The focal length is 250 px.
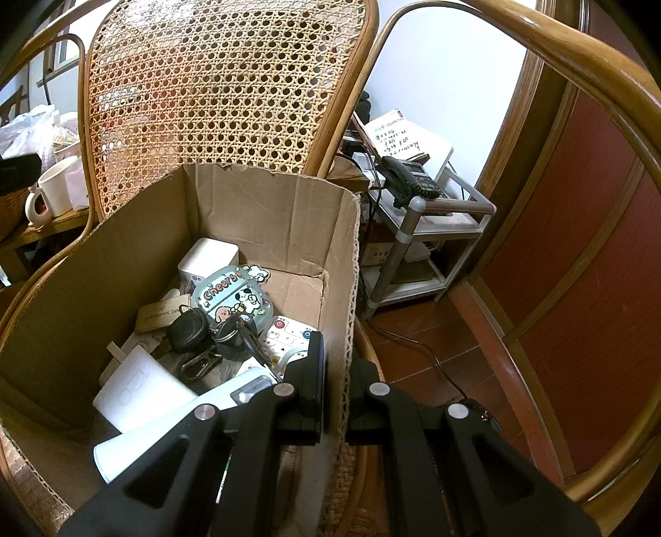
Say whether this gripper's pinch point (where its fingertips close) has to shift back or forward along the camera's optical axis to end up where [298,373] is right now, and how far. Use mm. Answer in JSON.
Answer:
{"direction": "back", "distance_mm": 37}

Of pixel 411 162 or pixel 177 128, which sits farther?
pixel 411 162

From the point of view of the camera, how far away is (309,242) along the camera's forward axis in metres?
0.233

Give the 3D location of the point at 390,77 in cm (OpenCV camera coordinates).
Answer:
(30.7, -97.4, 95.9)

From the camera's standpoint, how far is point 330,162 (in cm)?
25.2

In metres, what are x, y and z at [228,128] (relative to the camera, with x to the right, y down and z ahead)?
(-0.111, -0.162, 0.235)

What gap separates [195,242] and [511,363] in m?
1.069

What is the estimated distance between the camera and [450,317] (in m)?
0.870

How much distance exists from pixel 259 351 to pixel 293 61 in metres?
0.275

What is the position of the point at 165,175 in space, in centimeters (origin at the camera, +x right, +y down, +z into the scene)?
(-13.8, -8.4, 17.2)

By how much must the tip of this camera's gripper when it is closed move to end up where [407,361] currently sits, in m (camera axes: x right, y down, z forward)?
(0.240, 0.231, 0.593)

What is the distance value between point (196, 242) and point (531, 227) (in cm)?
96.3

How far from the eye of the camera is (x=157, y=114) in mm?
208

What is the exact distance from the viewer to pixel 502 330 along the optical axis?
825 mm

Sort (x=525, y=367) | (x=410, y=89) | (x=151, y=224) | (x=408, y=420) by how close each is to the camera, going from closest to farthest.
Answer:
(x=408, y=420) → (x=151, y=224) → (x=525, y=367) → (x=410, y=89)

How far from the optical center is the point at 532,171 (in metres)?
0.617

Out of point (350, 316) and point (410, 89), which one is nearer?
point (350, 316)

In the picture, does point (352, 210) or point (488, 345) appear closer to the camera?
point (352, 210)

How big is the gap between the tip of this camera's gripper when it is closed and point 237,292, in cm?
9.0

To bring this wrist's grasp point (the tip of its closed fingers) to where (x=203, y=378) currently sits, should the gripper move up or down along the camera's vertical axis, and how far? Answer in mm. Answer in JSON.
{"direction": "down", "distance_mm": 38}

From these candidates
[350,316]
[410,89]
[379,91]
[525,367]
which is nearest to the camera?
[350,316]

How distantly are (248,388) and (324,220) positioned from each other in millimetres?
146

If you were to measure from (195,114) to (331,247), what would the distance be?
0.728 feet

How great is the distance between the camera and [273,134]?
9.36 inches

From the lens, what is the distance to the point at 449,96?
2.279ft

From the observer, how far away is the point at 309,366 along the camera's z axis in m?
0.096

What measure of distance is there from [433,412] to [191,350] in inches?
6.03
